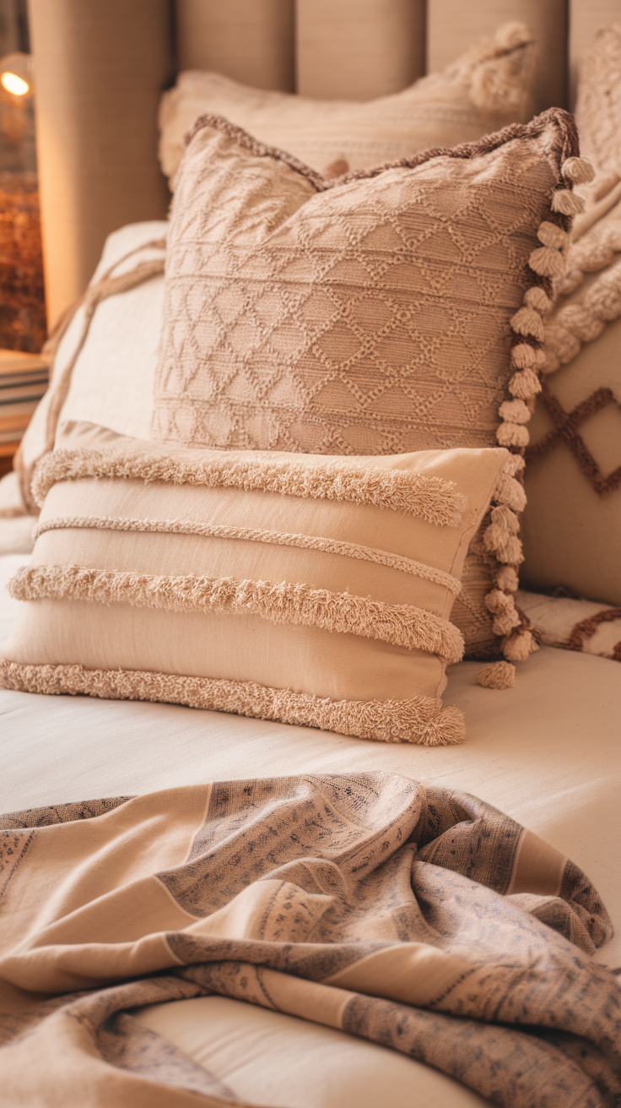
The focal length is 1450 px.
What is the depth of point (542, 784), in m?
1.458
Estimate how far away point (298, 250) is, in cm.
170.9
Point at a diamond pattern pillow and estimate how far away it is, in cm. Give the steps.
Location: (371, 312)
Edge pixels: (180, 184), (526, 419)
Span in the image = sqrt((526 - 180)**2 + (419 - 184)**2) = 418 px
Physical span ~ 49.0 cm
Distance from the camera = focal length * physical span / span in the image = 1450 * 49.0 / 418 = 170.0 cm
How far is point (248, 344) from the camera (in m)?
1.729
